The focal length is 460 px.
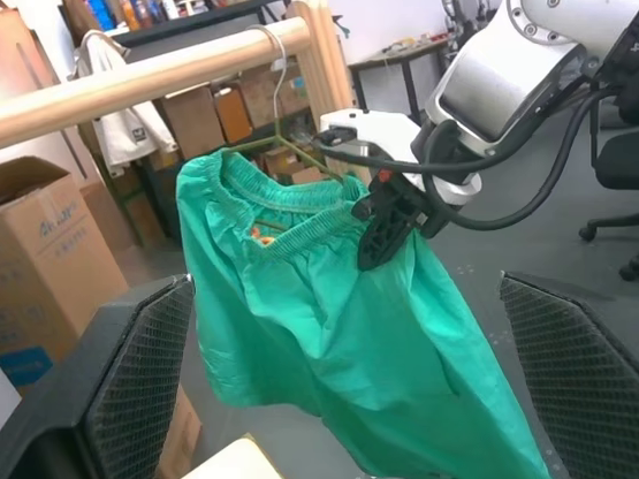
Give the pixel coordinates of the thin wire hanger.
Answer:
(282, 141)

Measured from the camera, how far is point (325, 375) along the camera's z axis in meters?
0.393

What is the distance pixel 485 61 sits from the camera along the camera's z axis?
259 mm

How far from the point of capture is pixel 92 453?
60mm

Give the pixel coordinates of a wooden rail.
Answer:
(115, 84)

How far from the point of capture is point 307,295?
1.346ft

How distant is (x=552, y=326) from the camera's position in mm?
86

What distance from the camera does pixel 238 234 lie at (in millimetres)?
420

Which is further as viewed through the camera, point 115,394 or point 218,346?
point 218,346

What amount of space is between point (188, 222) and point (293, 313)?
0.426 feet

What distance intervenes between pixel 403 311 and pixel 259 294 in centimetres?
13.5

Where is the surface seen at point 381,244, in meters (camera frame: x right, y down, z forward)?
(0.047, 0.004, 0.347)

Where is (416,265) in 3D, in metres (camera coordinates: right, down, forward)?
(0.075, 0.021, 0.357)

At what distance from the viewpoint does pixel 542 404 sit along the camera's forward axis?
0.090 meters

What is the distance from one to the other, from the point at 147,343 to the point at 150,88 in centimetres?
49.1

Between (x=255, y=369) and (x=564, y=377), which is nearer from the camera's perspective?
(x=564, y=377)

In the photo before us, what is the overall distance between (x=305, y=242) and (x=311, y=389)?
0.143m

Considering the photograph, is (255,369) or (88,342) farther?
(255,369)

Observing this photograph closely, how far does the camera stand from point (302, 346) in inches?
15.42

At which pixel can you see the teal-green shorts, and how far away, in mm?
[334,316], 387 mm
